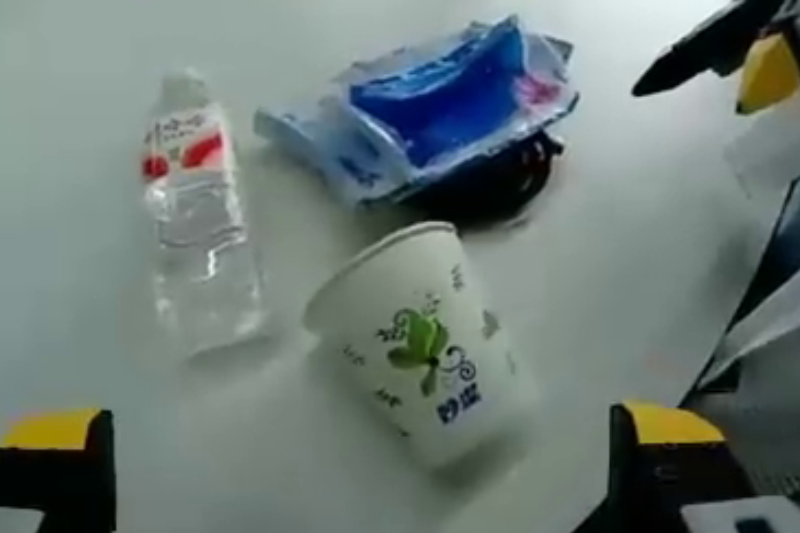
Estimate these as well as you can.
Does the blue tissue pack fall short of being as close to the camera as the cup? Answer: Yes
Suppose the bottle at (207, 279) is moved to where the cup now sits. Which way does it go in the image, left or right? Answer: Right
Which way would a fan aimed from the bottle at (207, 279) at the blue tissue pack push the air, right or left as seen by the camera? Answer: Right
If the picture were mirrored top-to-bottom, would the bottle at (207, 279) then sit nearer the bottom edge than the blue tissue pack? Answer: No
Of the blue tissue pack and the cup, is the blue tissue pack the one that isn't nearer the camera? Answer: Yes
